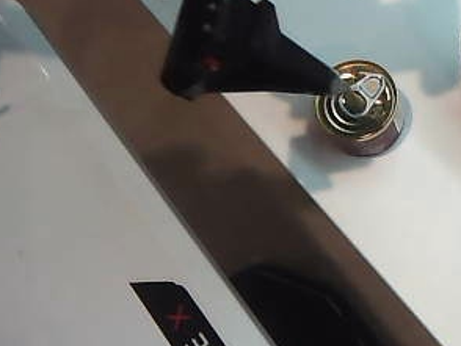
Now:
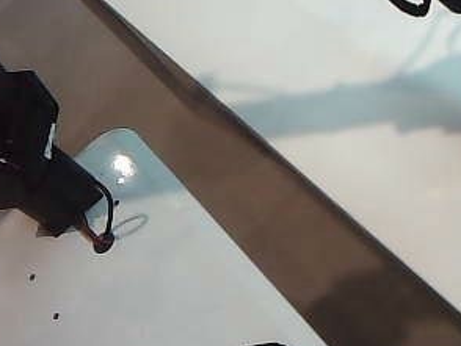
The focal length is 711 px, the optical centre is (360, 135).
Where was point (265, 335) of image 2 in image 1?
[159, 272]
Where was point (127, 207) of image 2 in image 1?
[9, 102]
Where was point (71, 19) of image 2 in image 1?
out of view
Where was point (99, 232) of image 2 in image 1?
out of view
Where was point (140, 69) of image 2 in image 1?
out of view
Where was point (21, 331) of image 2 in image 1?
out of view
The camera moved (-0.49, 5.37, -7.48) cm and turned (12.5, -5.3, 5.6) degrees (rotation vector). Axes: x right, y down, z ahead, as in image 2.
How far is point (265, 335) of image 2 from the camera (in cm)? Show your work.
Same point in image 1: (159, 272)
Lens distortion: small
Without the rotation = (159, 272) rotated by (-12.5, 5.3, -5.6) degrees = (240, 455)
Disparity in y = 455 − 335 = 120 px
Pixels from centre = 455 − 135 = 320 px
Depth = (focal length × move down − pixels from centre × move ahead) / disparity = (711 × 5.37 − 320 × (-7.48)) / 120 = (3818.07 − (-2393.6)) / 120 = 6211.67 / 120 = 51.8 cm
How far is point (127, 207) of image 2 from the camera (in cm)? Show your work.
Same point in image 1: (9, 102)
Lens distortion: small
Without the rotation = (9, 102) rotated by (-12.5, 5.3, -5.6) degrees = (88, 287)
Disparity in y = 287 − 207 = 80 px
Pixels from centre = 287 − 135 = 152 px
Depth = (focal length × move down − pixels from centre × move ahead) / disparity = (711 × 5.37 − 152 × (-7.48)) / 80 = (3818.07 − (-1136.96)) / 80 = 4955.03 / 80 = 61.9 cm
